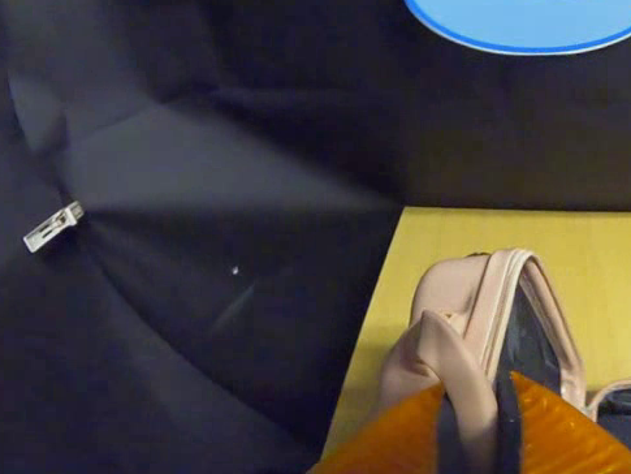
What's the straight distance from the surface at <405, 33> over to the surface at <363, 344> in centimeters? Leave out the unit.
41.0
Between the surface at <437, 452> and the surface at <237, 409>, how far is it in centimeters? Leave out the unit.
63.2
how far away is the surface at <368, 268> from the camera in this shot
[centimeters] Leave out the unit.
77.2
